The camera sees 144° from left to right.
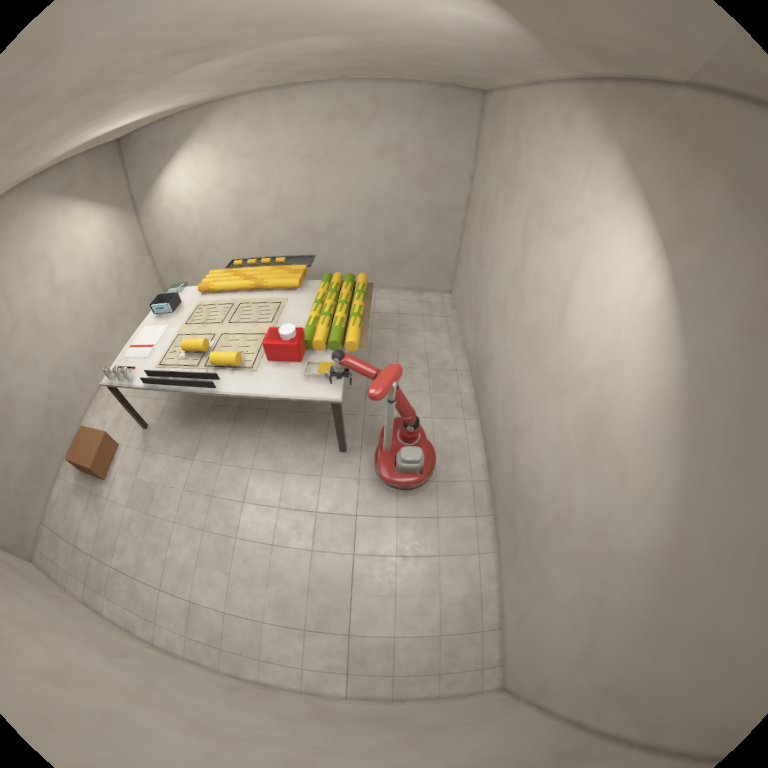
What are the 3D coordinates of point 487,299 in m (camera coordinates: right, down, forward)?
(0.928, -0.758, 2.558)

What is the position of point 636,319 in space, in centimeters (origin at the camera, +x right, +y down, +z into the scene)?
(92.0, -23.5, 82.7)

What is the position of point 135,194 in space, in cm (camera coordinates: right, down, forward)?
(-340.1, -259.4, 260.1)

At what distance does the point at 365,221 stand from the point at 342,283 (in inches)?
45.33

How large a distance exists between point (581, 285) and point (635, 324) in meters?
0.418

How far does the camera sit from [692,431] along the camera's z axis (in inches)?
21.98

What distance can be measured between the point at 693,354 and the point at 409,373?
2.540 meters

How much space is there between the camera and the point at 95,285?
2.415 metres

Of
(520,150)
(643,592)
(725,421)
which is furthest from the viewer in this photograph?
(520,150)

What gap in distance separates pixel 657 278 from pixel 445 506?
2.004 metres

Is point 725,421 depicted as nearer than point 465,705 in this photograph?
Yes

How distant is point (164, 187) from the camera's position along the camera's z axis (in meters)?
2.636

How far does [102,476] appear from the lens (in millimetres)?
1962

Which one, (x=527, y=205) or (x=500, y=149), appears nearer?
(x=527, y=205)

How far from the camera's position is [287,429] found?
100.16 inches

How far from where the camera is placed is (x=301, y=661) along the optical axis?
4.467ft

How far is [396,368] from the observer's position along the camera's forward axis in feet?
5.132

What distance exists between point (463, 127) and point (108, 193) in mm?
4333

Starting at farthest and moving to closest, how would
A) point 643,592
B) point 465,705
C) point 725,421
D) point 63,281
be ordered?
point 63,281 > point 465,705 > point 643,592 > point 725,421

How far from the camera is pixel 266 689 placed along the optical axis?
3.776 feet

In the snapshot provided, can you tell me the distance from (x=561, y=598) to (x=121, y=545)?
317.6cm

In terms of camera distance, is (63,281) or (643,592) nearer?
(643,592)

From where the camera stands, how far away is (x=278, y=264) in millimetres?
2948
